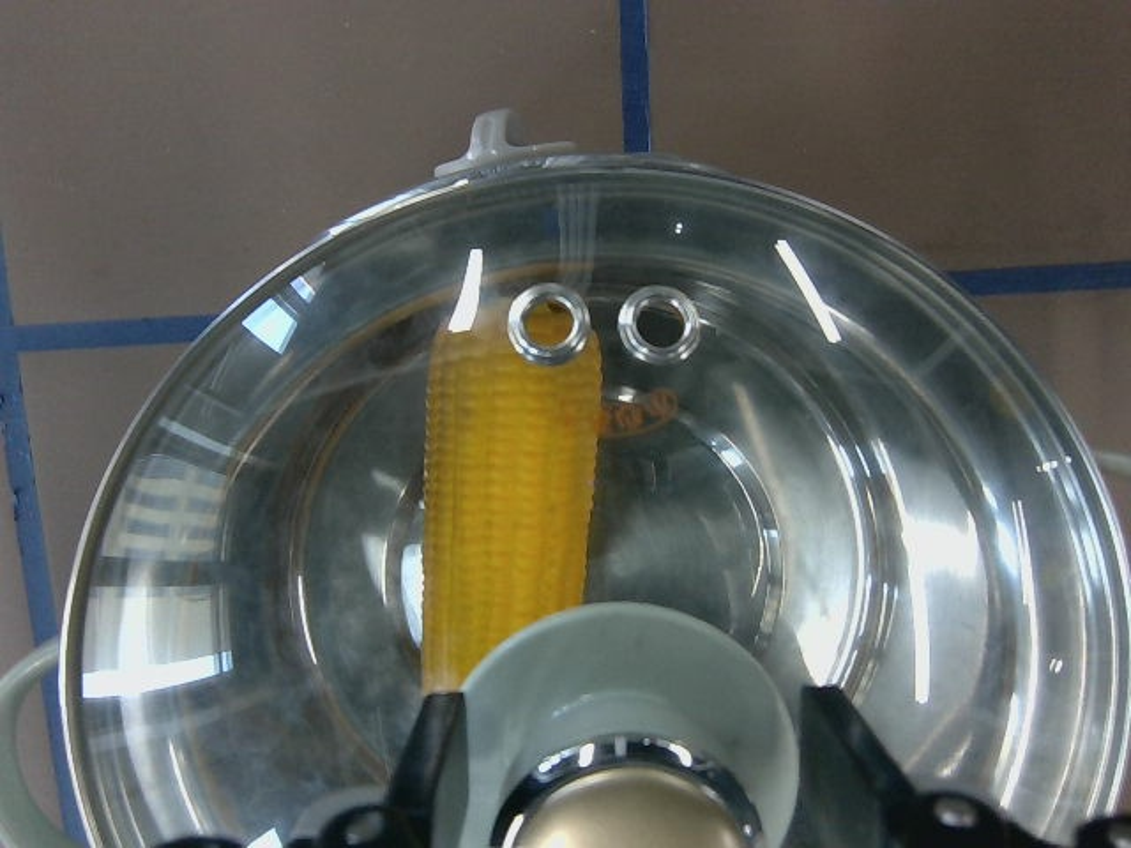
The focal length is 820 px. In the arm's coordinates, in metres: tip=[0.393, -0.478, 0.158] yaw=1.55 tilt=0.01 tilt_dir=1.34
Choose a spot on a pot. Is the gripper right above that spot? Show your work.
Pot: at (842, 477)
Going straight down, the gripper lands at: (631, 725)
Gap right in the image ≈ 0.072 m
Gap up in the image ≈ 0.034 m
Image right, in the arm's axes = (cos(yaw), sin(yaw)) = (cos(1.55), sin(1.55)) = (0.021, 1.000)
Image up, in the arm's axes = (-sin(yaw), cos(yaw)) = (-1.000, 0.021)
Move = gap right × image right + gap up × image up = 0.072 × (0.021, 1.000) + 0.034 × (-1.000, 0.021) = (-0.032, 0.073) m
Target = tip + move = (0.393, -0.478) + (-0.032, 0.073) = (0.361, -0.405) m
Distance to move = √((-0.032)² + 0.073²) = 0.080 m
Lined up (within 0.02 m)? 0.080 ≥ 0.02, so no
